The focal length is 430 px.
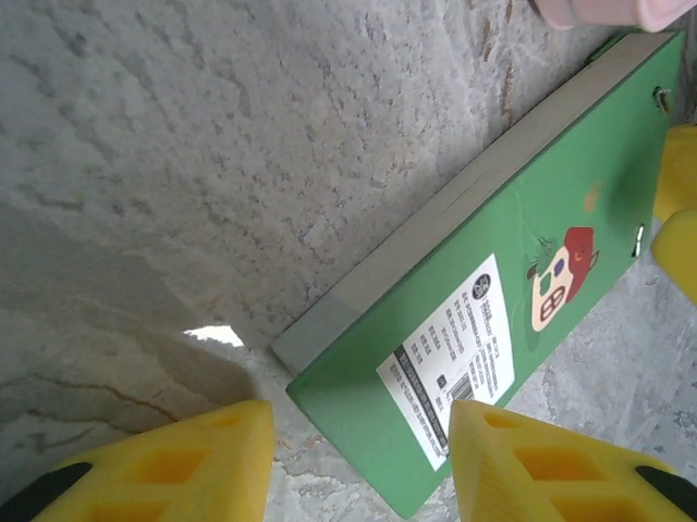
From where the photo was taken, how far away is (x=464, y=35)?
0.299 ft

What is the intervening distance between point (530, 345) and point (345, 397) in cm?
7.9

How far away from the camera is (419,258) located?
0.092 meters

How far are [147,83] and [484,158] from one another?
0.262 feet

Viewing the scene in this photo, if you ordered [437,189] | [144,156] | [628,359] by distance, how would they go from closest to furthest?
[144,156] < [437,189] < [628,359]

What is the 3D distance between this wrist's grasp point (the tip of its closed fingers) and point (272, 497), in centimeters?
4.0

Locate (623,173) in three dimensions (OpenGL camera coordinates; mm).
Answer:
(85, 28, -133)

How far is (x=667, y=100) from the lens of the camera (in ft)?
0.434

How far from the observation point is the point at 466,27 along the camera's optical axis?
9.1cm

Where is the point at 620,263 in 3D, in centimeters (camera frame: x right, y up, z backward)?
(10.3, -0.1, -16.4)

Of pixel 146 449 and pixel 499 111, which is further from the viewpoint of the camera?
pixel 499 111

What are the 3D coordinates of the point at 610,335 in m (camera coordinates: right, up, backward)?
(0.158, -0.046, -0.262)

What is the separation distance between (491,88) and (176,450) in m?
0.103

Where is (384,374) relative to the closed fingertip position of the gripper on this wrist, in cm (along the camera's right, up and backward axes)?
(0.6, 1.0, -0.3)

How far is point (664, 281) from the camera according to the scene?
11.79 inches

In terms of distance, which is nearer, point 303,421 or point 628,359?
point 303,421

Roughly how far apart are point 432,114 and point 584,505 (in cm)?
7.7

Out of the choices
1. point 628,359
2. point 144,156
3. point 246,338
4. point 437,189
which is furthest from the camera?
point 628,359

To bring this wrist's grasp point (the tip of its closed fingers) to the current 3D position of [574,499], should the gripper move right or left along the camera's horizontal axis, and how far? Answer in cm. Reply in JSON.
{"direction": "right", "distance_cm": 2.9}

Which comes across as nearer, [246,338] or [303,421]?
[246,338]

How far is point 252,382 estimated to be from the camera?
9.1cm

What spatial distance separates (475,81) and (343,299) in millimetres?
59

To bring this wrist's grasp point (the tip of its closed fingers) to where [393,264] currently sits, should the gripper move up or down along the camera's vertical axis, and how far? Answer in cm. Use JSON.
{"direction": "up", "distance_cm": 3.4}

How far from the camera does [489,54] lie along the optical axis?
99 millimetres

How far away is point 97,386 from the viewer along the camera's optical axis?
0.070m

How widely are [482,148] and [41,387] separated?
0.106 m

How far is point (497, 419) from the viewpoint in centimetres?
7.9
